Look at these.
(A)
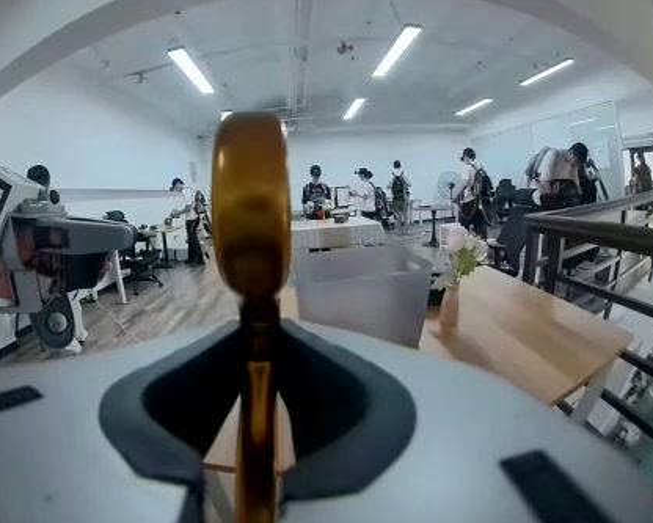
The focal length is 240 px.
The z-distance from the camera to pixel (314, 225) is 9.6 ft.
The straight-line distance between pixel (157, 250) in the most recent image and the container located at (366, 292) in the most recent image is 11.9 ft.
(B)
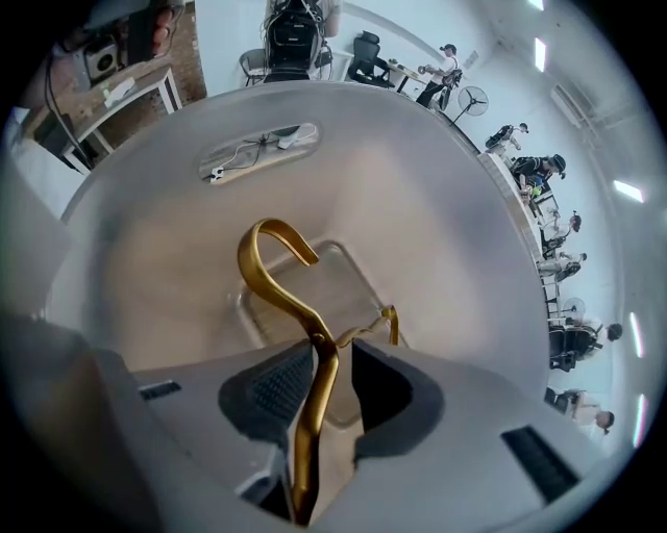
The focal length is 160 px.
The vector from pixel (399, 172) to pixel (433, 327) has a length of 1.4 ft.
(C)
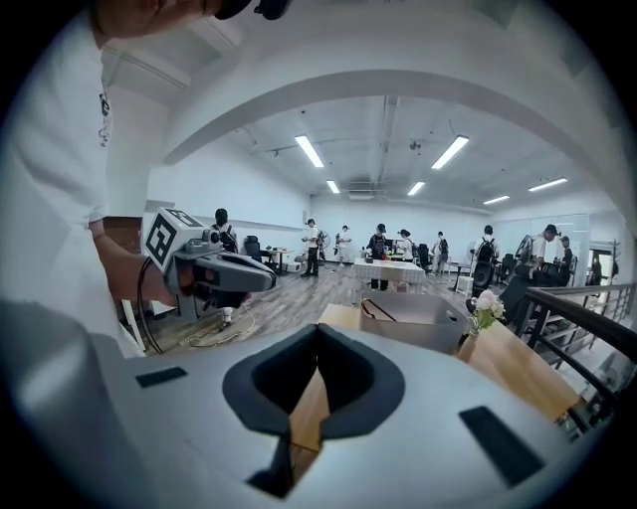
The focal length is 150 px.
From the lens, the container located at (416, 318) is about 2.0 ft away.
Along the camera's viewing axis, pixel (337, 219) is 19.6 ft out.
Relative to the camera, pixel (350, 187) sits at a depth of 17.8 ft.
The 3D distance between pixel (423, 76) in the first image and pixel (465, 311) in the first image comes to 18.3 ft.
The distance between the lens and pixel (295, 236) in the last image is 17.9 ft.
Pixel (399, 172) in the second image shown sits 1.3 ft from the camera.
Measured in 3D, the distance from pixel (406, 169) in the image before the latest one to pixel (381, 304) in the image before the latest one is 1.4 ft.
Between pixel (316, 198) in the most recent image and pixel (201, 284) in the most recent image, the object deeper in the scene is pixel (316, 198) in the most recent image.
